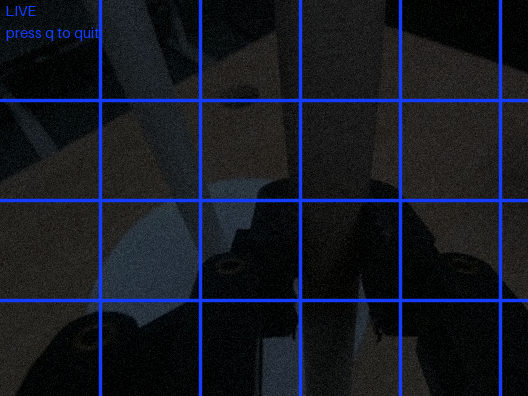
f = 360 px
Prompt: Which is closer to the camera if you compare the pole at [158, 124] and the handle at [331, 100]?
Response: the handle

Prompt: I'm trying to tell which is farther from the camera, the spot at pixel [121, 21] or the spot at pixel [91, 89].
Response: the spot at pixel [91, 89]

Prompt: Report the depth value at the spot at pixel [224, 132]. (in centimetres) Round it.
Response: about 40 centimetres

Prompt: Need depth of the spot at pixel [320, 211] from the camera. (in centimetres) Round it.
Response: about 9 centimetres

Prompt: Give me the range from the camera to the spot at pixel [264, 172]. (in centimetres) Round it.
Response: about 35 centimetres

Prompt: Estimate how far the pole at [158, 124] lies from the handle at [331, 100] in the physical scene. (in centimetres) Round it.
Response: about 11 centimetres

